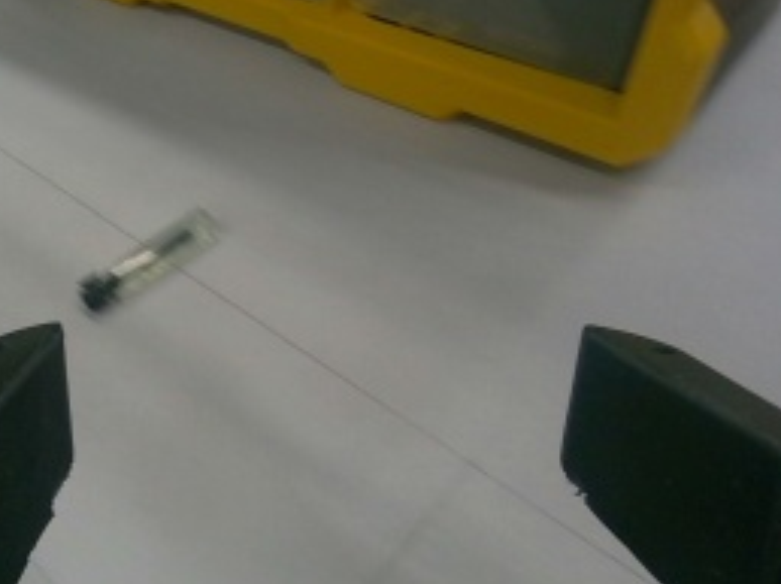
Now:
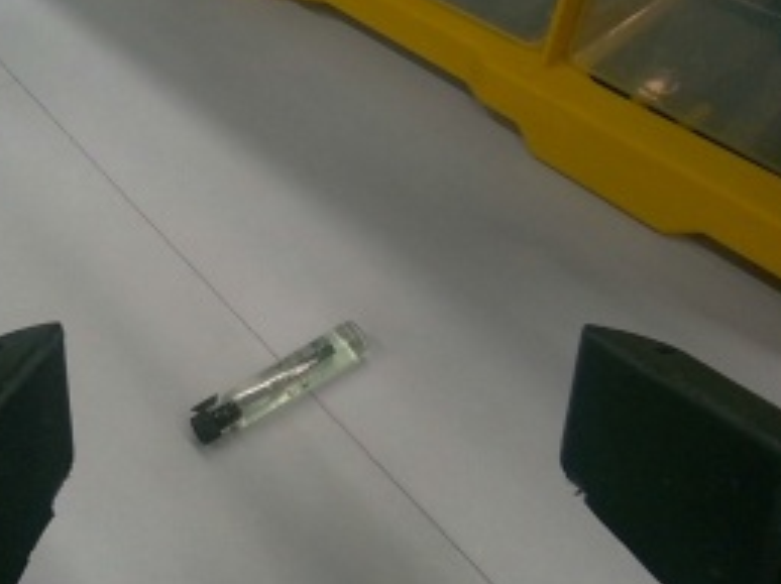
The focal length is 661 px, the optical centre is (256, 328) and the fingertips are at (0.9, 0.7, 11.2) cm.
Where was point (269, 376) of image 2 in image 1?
[137, 254]
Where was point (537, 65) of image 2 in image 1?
[328, 13]
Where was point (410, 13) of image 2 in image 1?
out of view
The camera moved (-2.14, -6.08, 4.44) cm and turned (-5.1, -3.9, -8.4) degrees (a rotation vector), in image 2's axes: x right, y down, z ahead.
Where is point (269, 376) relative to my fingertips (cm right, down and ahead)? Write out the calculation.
Same point in image 1: (137, 254)
Lens distortion: small
Without the rotation = (137, 254) rotated by (5.1, 3.9, 8.4) degrees = (198, 181)
Parallax in y = 181 - 376 = -195 px
Pixels from centre = 181 - 328 = -147 px
Depth = (focal length * move down - pixels from centre * move ahead) / parallax = (661 * (-6.08) - (-147) * 4.44) / (-195) = (-4018.88 - (-652.68)) / (-195) = -3366.2 / (-195) = 17.3 cm
Right of the camera = (x - centre x) * depth / focal length = (269 - 256) * 17.3 / 661 = 0.3 cm
Down from the camera = (y - centre y) * depth / focal length = (376 - 328) * 17.3 / 661 = 1.3 cm
From the fingertips = (right, down, depth) - fingertips = (0.3, 1.3, 17.3) - (0.9, 0.7, 11.2) = (-0.6, 0.6, 6.1) cm
If I closed now, would that point be between the fingertips? no
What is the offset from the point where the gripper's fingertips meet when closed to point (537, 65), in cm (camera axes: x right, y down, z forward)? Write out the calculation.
Same point in image 1: (328, 13)
Lens distortion: small
Without the rotation = (328, 13) rotated by (5.1, 3.9, 8.4) degrees = (431, -49)
Parallax in y = -49 - 65 = -114 px
Pixels from centre = -49 - 328 = -377 px
Depth = (focal length * move down - pixels from centre * move ahead) / parallax = (661 * (-6.08) - (-377) * 4.44) / (-114) = (-4018.88 - (-1673.88)) / (-114) = -2345 / (-114) = 20.6 cm
Right of the camera = (x - centre x) * depth / focal length = (537 - 256) * 20.6 / 661 = 8.8 cm
Down from the camera = (y - centre y) * depth / focal length = (65 - 328) * 20.6 / 661 = -8.2 cm
From the fingertips = (right, down, depth) - fingertips = (8.8, -8.2, 20.6) - (0.9, 0.7, 11.2) = (7.9, -8.9, 9.4) cm
If I closed now, would that point be between the fingertips? no
